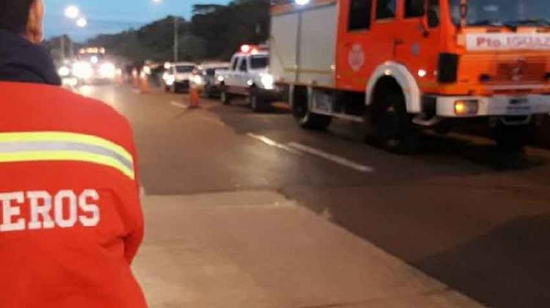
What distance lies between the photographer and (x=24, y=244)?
167 cm

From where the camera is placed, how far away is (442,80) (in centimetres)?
1243

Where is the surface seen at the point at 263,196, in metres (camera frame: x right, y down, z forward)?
(-0.14, 0.52, 10.18)

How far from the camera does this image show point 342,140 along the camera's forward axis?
54.6ft

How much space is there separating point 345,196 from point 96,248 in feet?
28.1

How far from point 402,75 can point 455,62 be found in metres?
1.20

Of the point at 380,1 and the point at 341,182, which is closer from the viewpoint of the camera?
the point at 341,182

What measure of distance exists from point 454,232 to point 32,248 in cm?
689

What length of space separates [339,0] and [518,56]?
452 centimetres

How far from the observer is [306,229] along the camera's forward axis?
8211 millimetres

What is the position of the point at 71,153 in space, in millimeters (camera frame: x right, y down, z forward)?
(-428, -1, 1752)

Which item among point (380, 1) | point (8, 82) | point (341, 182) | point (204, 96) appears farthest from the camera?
point (204, 96)

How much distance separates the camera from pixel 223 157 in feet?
45.5

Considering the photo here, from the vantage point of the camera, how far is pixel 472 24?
12516 mm

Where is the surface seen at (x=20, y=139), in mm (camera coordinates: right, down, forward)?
(-523, -29, 1709)

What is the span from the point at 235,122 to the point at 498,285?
47.9 ft

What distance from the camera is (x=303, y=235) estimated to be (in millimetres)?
7945

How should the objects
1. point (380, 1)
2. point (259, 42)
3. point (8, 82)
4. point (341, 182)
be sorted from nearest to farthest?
point (8, 82), point (341, 182), point (380, 1), point (259, 42)

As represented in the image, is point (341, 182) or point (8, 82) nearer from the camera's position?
point (8, 82)

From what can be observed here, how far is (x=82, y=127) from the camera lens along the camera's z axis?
178cm

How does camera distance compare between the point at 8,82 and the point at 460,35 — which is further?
the point at 460,35

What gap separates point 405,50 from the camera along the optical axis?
13.4 metres

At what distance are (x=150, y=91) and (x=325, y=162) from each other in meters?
31.8
